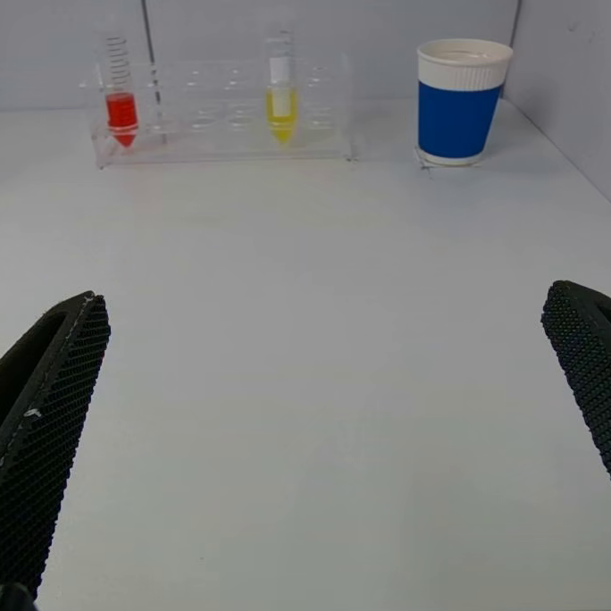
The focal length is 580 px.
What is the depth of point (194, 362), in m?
0.326
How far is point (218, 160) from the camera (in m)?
0.542
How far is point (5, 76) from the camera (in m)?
0.657
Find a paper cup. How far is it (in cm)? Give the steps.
Location: (457, 112)
Opposite edges: (464, 38), (464, 164)
Size in the image = 164 - 38 = 126 px
Actual size ≈ 11.0 cm
Depth = focal length × actual size / size in the image = 580 × 11.0 / 126 = 50.6 cm
